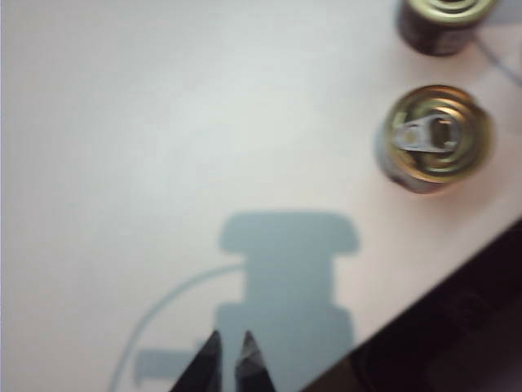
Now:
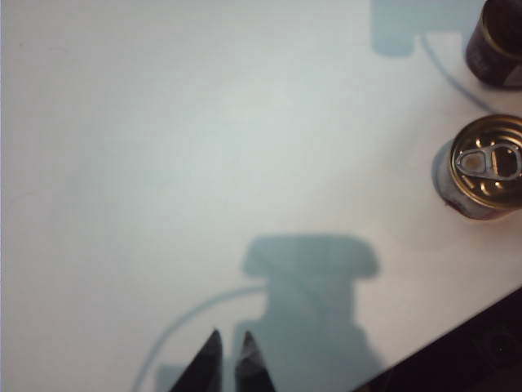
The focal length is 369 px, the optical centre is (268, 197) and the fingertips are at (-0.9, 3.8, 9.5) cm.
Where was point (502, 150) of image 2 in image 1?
[435, 121]
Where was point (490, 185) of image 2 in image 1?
[428, 158]
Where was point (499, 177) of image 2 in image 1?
[434, 149]
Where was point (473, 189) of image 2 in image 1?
[411, 163]
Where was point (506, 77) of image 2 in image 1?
[437, 45]
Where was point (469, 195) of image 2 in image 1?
[408, 170]
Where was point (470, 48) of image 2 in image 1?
[398, 17]
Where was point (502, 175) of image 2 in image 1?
[437, 146]
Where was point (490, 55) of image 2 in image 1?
[418, 22]
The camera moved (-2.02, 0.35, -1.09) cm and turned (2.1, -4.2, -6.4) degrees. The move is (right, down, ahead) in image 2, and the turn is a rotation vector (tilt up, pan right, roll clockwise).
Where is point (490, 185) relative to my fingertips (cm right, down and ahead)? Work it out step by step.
In image 1: (428, 158)
Lens distortion: small
Without the rotation = (428, 158) rotated by (-2.1, 4.2, 6.4) degrees = (464, 191)
Disparity in x = 464 - 490 = -26 px
Pixels from centre = 464 - 268 = 196 px
Depth = (focal length * move right - pixels from centre * move ahead) / disparity = (369 * (-2.02) - 196 * (-1.09)) / (-26) = (-745.38 - (-213.64)) / (-26) = -531.74 / (-26) = 20.5 cm
Right of the camera = (x - centre x) * depth / focal length = (490 - 268) * 20.5 / 369 = 12.3 cm
Down from the camera = (y - centre y) * depth / focal length = (185 - 197) * 20.5 / 369 = -0.7 cm
Offset = (right, down, depth) - fingertips = (12.3, -0.7, 20.5) - (-0.9, 3.8, 9.5) = (13.2, -4.5, 11.0) cm
Between the fingers? no
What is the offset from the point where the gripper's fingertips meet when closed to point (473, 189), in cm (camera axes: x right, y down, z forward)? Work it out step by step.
In image 1: (411, 163)
Lens distortion: small
Without the rotation = (411, 163) rotated by (-2.1, 4.2, 6.4) degrees = (445, 194)
Disparity in x = 445 - 473 = -28 px
Pixels from centre = 445 - 268 = 177 px
Depth = (focal length * move right - pixels from centre * move ahead) / disparity = (369 * (-2.02) - 177 * (-1.09)) / (-28) = (-745.38 - (-192.93)) / (-28) = -552.45 / (-28) = 19.7 cm
Right of the camera = (x - centre x) * depth / focal length = (473 - 268) * 19.7 / 369 = 10.9 cm
Down from the camera = (y - centre y) * depth / focal length = (189 - 197) * 19.7 / 369 = -0.4 cm
Offset = (right, down, depth) - fingertips = (10.9, -0.4, 19.7) - (-0.9, 3.8, 9.5) = (11.8, -4.2, 10.2) cm
Between the fingers? no
